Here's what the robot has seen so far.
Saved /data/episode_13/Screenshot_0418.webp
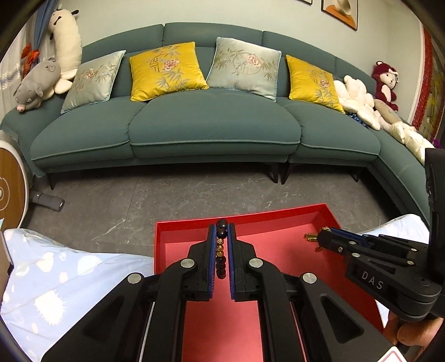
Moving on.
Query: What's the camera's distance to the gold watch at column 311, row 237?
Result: 174 mm
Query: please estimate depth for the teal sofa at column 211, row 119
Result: 608 mm
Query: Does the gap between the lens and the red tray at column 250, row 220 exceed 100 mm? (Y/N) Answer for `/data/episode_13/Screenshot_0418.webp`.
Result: Y
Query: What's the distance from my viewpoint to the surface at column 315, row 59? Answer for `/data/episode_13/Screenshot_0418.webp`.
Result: 951 mm
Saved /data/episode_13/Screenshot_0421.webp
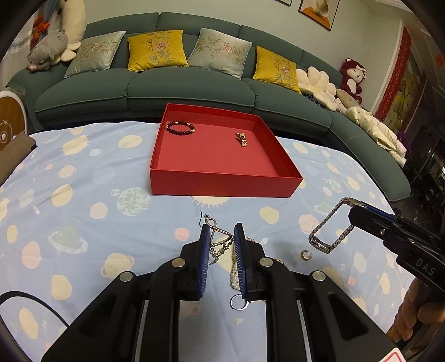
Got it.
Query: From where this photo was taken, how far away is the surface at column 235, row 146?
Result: 381 mm
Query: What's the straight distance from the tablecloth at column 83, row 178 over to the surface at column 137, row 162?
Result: 107 mm
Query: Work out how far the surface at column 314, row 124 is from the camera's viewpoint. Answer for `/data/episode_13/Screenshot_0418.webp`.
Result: 688 mm
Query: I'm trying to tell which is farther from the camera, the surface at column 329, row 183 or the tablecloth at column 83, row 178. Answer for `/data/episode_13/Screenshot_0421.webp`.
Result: the surface at column 329, row 183
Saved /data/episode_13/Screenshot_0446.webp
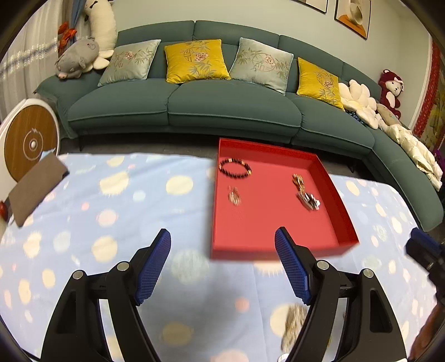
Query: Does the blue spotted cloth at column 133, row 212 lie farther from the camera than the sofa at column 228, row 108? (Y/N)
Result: N
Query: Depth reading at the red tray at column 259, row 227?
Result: 275 mm
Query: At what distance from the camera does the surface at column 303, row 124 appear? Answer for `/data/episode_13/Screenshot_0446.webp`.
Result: 829 mm
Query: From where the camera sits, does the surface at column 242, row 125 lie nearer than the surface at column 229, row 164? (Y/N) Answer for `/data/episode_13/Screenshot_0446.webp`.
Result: N
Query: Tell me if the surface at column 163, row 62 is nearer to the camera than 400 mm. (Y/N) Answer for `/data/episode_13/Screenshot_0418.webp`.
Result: N
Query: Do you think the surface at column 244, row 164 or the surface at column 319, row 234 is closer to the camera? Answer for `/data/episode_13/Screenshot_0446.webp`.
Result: the surface at column 319, row 234
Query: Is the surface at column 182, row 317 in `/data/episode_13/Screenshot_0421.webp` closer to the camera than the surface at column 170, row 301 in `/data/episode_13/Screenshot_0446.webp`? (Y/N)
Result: Y
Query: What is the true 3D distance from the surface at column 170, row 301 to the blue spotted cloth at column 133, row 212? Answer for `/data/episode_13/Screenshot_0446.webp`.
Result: 158 mm
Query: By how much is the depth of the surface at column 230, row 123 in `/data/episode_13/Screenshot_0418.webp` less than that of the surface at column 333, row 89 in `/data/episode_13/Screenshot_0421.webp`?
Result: 769 mm
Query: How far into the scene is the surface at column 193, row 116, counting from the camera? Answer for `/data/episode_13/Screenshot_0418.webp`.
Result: 610 mm
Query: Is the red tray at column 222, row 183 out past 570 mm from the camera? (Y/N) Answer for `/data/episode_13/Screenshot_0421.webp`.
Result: N
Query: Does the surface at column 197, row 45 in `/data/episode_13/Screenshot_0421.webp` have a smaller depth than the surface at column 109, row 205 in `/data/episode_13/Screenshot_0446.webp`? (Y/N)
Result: N
